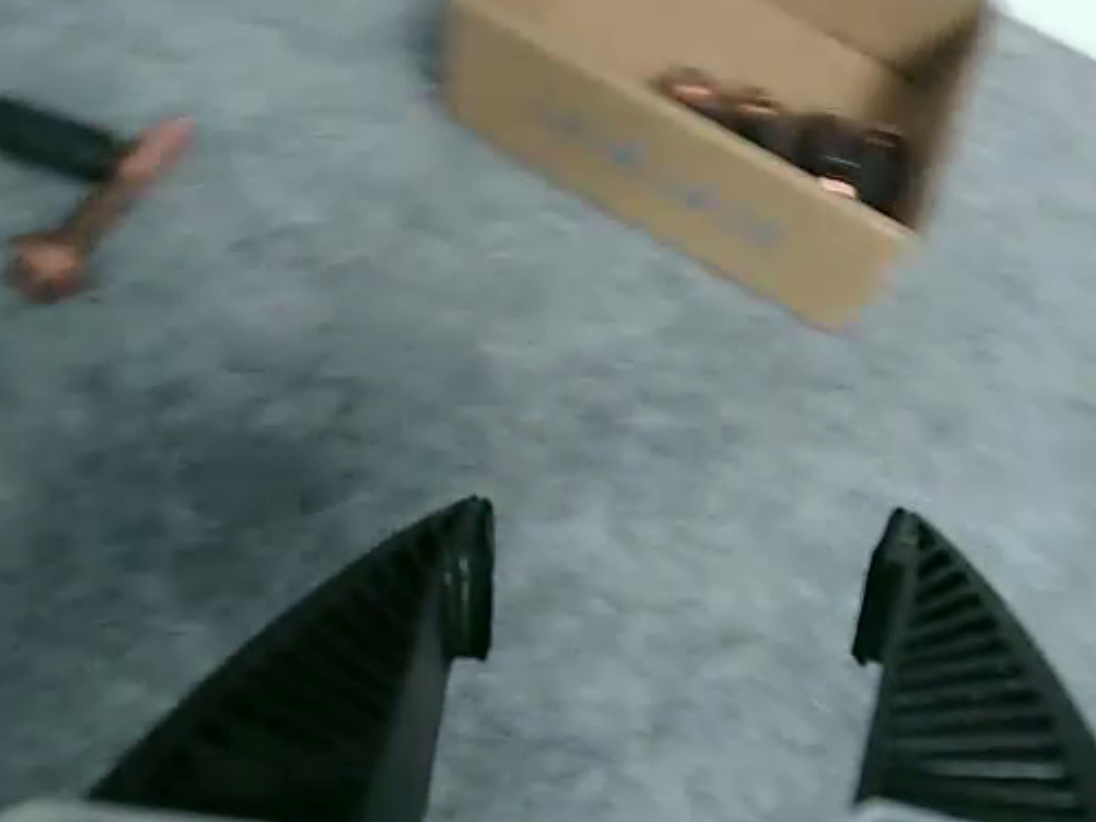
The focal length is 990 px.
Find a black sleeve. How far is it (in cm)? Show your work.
Position in the image: (49, 141)
Endpoints: (40, 170), (60, 112)
Span in the image = sqrt((60 - 40)^2 + (170 - 112)^2) = 61 px
Actual span ≈ 1.7 cm
Depth = focal length * actual span / span in the image = 990 * 1.7 / 61 = 27.6 cm
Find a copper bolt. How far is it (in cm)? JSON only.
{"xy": [93, 218], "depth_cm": 26.8}
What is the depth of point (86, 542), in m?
0.23
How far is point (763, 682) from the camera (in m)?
0.25
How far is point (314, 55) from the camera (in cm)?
31.9
